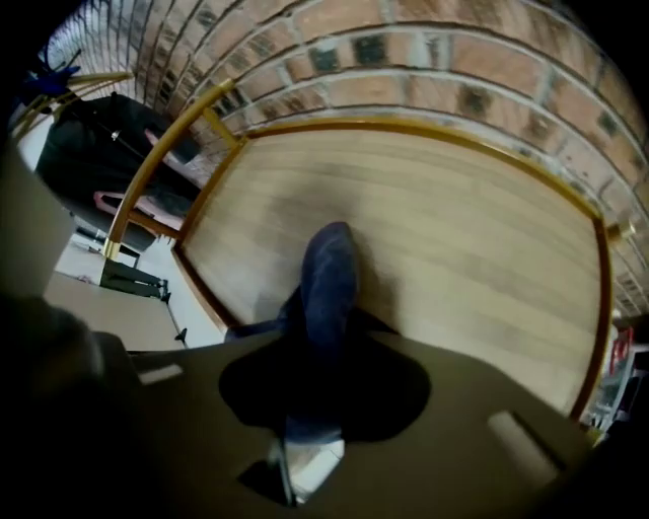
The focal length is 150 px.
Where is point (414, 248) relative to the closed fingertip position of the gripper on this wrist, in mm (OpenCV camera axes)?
(79, -58, 5)

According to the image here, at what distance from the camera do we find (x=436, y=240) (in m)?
0.108

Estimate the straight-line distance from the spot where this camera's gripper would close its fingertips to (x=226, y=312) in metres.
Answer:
0.108

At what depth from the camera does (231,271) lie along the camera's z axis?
6.34 inches

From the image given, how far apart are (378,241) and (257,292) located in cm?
12.3

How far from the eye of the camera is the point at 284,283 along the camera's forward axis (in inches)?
5.37

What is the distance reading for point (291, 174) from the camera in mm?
181

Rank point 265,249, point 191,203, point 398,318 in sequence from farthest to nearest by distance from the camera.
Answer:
point 191,203, point 265,249, point 398,318

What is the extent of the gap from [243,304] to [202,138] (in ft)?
2.379

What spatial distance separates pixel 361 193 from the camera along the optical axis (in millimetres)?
142

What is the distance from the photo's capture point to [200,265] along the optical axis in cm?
18.5

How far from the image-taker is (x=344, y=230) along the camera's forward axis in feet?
0.383

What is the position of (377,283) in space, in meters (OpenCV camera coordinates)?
(0.041, 0.022, 0.113)

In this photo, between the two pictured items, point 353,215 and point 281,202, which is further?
point 281,202

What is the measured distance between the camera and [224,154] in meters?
0.497

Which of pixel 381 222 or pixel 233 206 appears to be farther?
pixel 233 206

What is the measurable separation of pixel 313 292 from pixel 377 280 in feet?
0.168

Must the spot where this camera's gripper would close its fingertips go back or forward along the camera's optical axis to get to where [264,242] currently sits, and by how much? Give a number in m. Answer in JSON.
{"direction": "forward", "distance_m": 0.052}

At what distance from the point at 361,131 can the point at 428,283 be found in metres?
0.201

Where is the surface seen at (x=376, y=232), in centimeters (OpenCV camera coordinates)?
(4.5, -1.9, 12.5)

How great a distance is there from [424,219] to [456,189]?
0.172 feet

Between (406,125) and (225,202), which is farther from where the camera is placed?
(225,202)

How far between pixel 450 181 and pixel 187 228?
0.403 metres

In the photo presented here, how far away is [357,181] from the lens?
0.483 ft

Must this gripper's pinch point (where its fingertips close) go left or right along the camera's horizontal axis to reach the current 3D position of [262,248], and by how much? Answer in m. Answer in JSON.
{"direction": "left", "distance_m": 0.059}

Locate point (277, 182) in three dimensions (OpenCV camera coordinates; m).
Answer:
(-0.061, -0.094, 0.184)

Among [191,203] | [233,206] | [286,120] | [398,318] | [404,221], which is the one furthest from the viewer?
[191,203]
